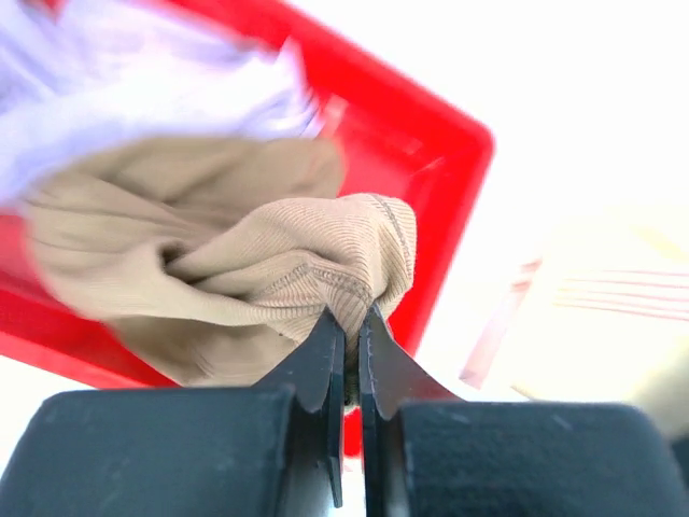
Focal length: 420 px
farther of pixel x=580, y=152 and pixel x=48, y=376 = Pixel x=580, y=152.
pixel x=549, y=301 camera distance = 44.4 centimetres.
measured depth of the blurred pale lilac cloth seen at x=139, y=96 = 32.0 centimetres.
the blurred pale lilac cloth seen at x=139, y=96–pixel x=549, y=301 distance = 42.9 centimetres.
pixel x=563, y=362 depth from viewpoint = 44.6 centimetres.
range to pixel x=227, y=22 = 32.8 centimetres.
